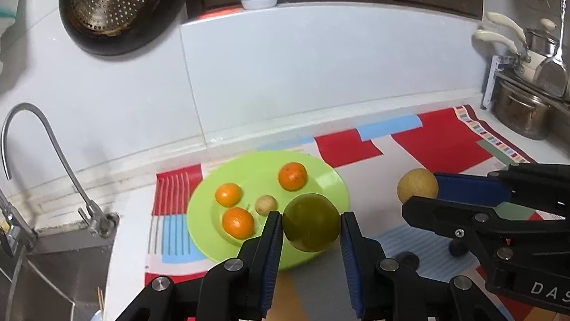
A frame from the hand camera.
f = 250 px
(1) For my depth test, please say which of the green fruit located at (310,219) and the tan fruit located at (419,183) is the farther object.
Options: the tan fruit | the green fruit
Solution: the tan fruit
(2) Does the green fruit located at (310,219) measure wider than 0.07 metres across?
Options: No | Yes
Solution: No
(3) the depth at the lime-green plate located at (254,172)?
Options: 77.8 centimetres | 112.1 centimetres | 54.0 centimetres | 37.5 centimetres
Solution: 37.5 centimetres
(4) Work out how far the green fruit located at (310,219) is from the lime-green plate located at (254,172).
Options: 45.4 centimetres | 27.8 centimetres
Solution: 27.8 centimetres
